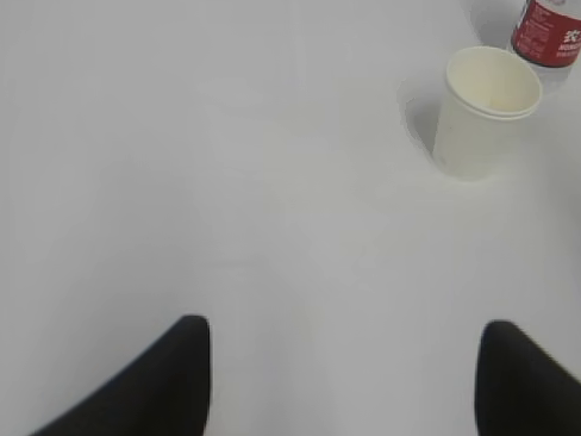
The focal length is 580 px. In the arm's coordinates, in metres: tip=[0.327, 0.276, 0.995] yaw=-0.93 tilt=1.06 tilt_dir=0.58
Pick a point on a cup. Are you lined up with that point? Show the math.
Cup: pixel (486, 111)
Where the gripper would land, going straight down: below the picture
Gap right in the picture ≈ 0.112 m
Gap up in the picture ≈ 0.247 m
Picture right, in the arm's axes = (cos(yaw), sin(yaw)) = (cos(-0.93), sin(-0.93)) = (0.598, -0.802)
Picture up, in the arm's axes = (-sin(yaw), cos(yaw)) = (0.802, 0.598)
Move = gap right × picture right + gap up × picture up = 0.112 × (0.598, -0.802) + 0.247 × (0.802, 0.598) = (0.265, 0.058) m
New position = tip + move = (0.327, 0.276) + (0.265, 0.058) = (0.592, 0.334) m
Distance to move = √(0.265² + 0.058²) = 0.271 m
Lined up (within 0.02 m)? 0.271 ≥ 0.02, so no
